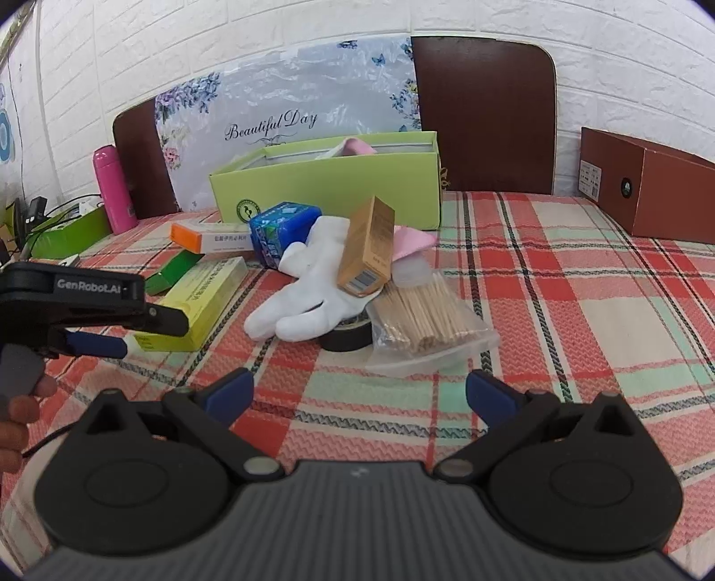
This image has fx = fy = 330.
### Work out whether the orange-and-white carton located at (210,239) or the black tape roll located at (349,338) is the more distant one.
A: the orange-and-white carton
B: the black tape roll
A: the orange-and-white carton

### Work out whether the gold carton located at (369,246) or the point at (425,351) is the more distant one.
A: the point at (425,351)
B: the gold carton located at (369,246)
B: the gold carton located at (369,246)

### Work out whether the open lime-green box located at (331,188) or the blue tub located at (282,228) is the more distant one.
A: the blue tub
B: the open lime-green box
B: the open lime-green box

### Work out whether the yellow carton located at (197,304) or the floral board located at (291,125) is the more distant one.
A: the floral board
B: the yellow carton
A: the floral board

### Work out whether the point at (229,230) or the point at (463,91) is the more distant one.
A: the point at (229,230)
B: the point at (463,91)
B: the point at (463,91)

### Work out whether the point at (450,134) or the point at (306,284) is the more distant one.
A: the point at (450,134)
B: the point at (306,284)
A: the point at (450,134)

